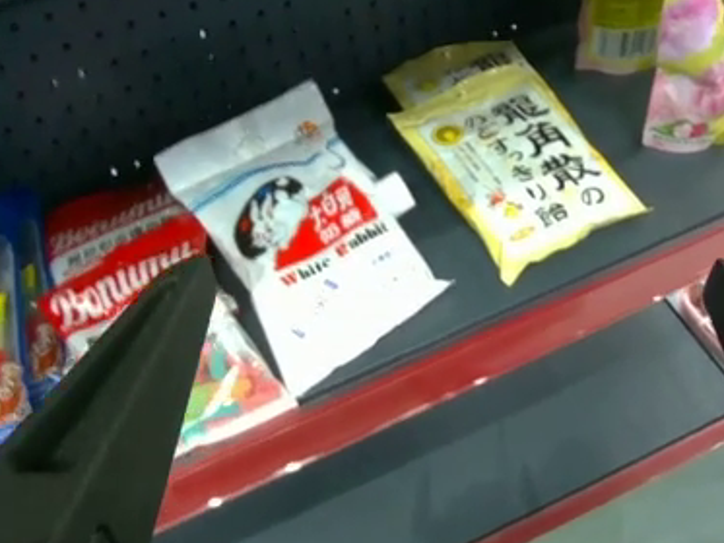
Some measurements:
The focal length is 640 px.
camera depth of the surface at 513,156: 0.509 m
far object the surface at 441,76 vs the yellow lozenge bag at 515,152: the surface at 441,76
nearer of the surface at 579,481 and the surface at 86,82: the surface at 86,82
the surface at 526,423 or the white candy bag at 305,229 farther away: the surface at 526,423
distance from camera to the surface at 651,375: 0.821 m
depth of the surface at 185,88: 0.566 m
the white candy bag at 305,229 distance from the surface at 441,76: 0.220 m
